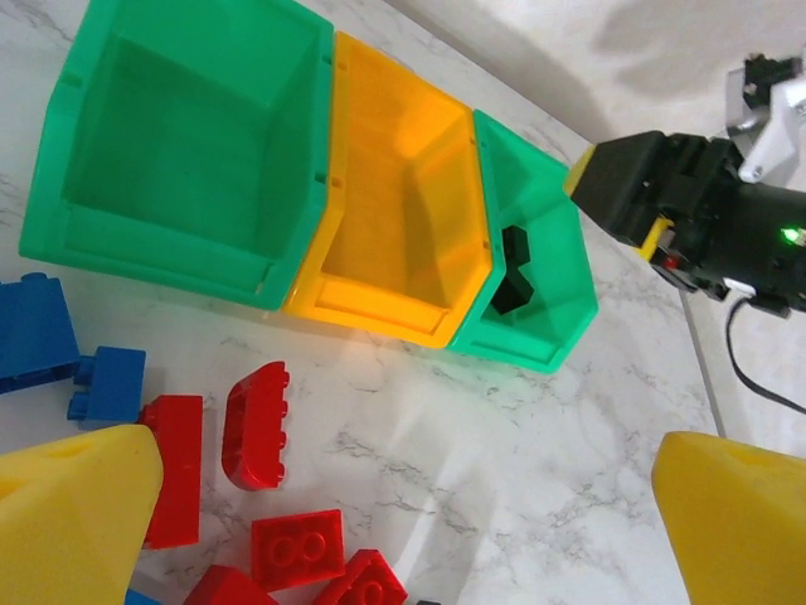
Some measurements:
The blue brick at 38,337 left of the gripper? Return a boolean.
true
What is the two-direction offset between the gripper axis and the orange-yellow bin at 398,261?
You'd move 8 millimeters left and 88 millimeters down.
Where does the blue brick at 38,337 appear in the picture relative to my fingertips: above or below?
The blue brick at 38,337 appears above the fingertips in the picture.
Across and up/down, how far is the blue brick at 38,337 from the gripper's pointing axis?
It's 151 millimeters left and 39 millimeters down in the gripper's frame.
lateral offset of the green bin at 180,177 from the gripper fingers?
From here, 138 millimeters left.
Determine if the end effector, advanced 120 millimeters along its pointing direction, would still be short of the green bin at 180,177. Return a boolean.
true
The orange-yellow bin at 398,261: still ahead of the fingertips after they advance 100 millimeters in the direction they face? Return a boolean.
true
